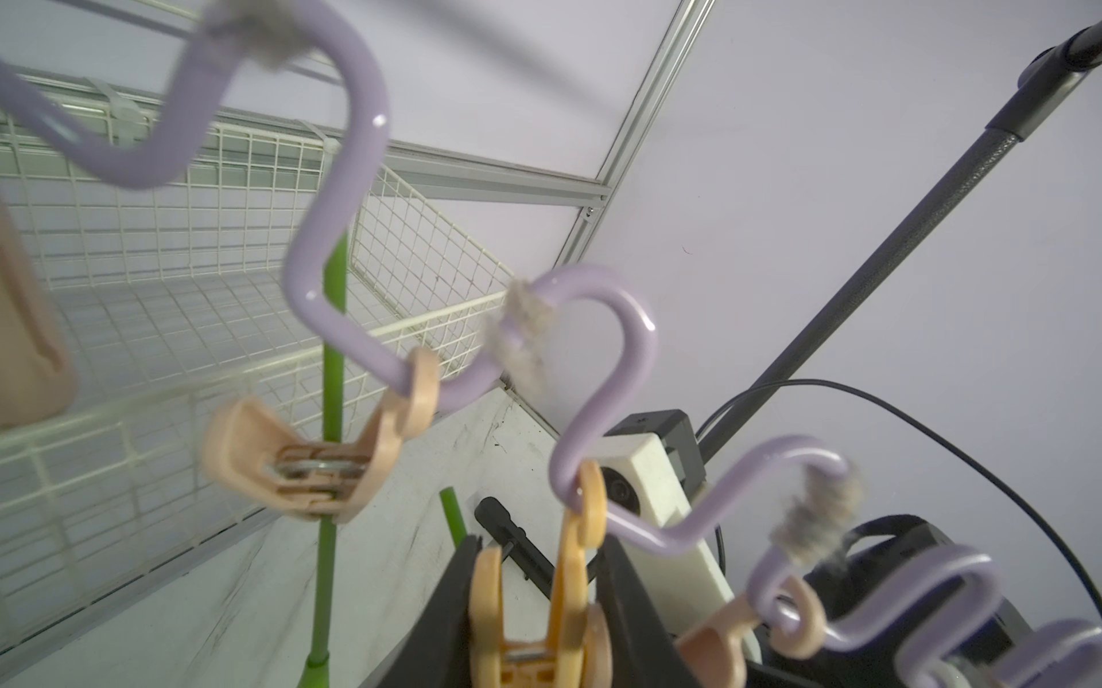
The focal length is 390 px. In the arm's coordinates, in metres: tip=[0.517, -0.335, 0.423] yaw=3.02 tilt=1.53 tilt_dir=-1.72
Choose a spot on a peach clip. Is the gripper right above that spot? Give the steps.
Peach clip: at (570, 572)
Spot straight below the gripper: (542, 557)
Gap right in the image ≈ -0.003 m
Gap up in the image ≈ -0.015 m
Image right, in the arm's axes = (cos(yaw), sin(yaw)) = (cos(3.02), sin(3.02)) = (-0.993, 0.121)
Image up, in the arm's axes = (-sin(yaw), cos(yaw)) = (-0.121, -0.993)
Move = gap right × image right + gap up × image up = -0.003 × (-0.993, 0.121) + (-0.015) × (-0.121, -0.993) = (0.005, 0.015) m
Goal = tip + move = (0.517, -0.335) + (0.005, 0.015) = (0.522, -0.320) m
Distance to move = √(0.005² + 0.015²) = 0.016 m
Lined up (within 0.02 m)? 0.016 < 0.02, so yes
